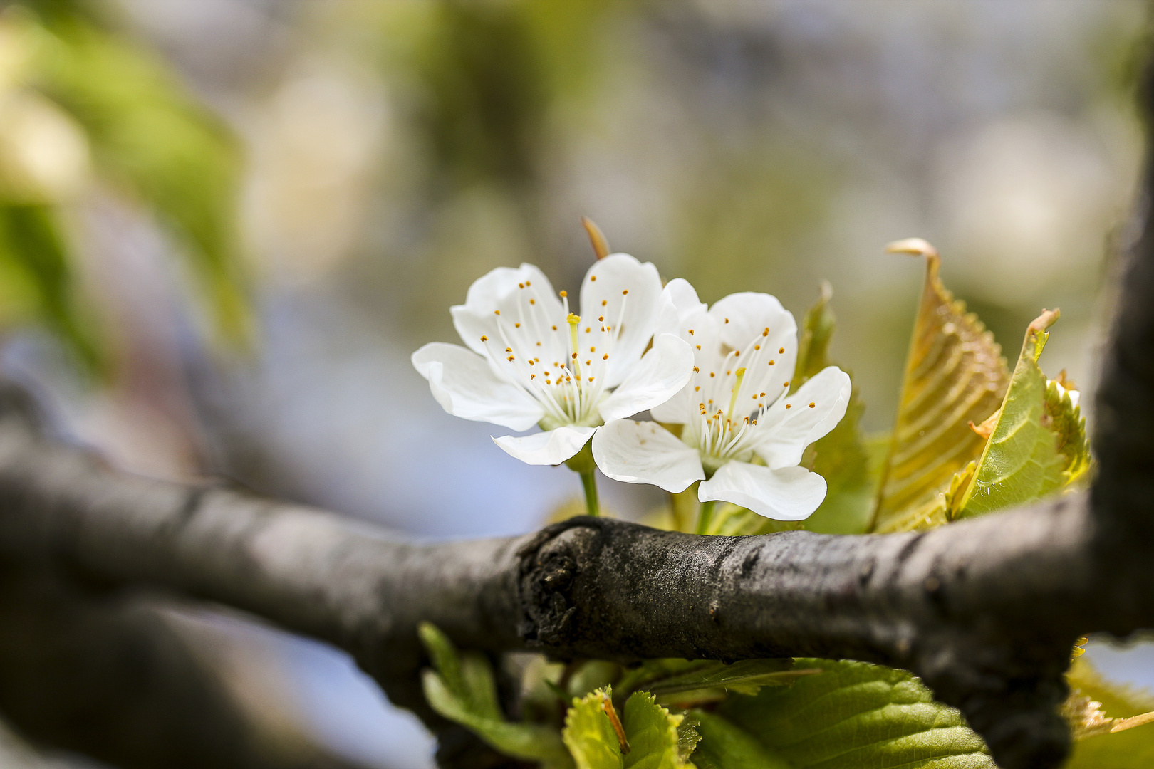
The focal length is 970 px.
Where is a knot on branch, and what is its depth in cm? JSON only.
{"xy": [550, 580], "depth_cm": 10.1}
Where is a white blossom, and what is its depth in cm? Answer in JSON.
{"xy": [558, 355], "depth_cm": 11.4}
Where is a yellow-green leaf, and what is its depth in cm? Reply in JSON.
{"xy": [938, 400], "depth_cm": 11.6}
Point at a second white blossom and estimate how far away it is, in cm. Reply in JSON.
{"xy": [731, 411], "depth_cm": 10.9}
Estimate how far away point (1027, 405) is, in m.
0.09
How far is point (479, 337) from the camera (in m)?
0.11
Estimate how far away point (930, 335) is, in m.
0.12
